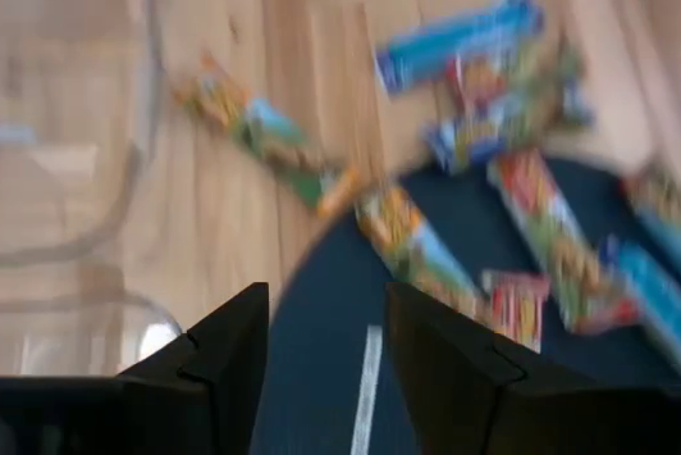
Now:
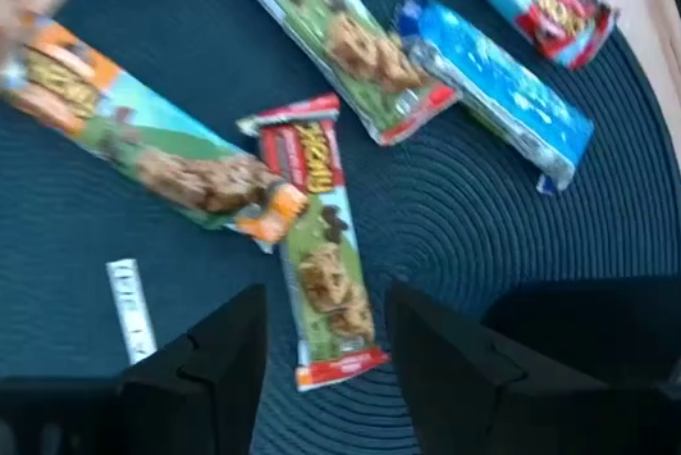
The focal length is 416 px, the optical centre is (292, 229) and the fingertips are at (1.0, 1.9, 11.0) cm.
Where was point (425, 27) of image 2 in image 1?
[622, 262]
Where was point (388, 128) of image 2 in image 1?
[578, 321]
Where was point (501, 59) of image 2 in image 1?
[679, 303]
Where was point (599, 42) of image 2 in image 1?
out of view
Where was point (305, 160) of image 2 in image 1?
[519, 319]
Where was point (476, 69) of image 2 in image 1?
[656, 305]
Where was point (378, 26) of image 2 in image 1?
[587, 250]
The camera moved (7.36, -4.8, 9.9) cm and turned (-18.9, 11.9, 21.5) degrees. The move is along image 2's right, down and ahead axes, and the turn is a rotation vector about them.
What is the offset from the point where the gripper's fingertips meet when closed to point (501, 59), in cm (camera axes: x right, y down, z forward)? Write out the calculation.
Same point in image 1: (679, 303)
Lens distortion: small, but the shift is too small to rely on once the turn is undone
Depth ≈ 19.4 cm
Right of the camera ≈ 9.9 cm
Down from the camera ≈ -8.0 cm
From the fingertips = (right, down, depth) - fingertips = (9.9, -8.0, 19.4) - (1.0, 1.9, 11.0) = (8.9, -9.9, 8.4) cm
Between the fingers? no
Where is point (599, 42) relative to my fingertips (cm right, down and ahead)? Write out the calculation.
Same point in image 1: out of view, so can't triangulate
Depth ≈ 20.4 cm
Right of the camera ≈ 15.3 cm
Down from the camera ≈ -9.3 cm
From the fingertips = (right, down, depth) - fingertips = (15.3, -9.3, 20.4) - (1.0, 1.9, 11.0) = (14.3, -11.2, 9.4) cm
Between the fingers? no
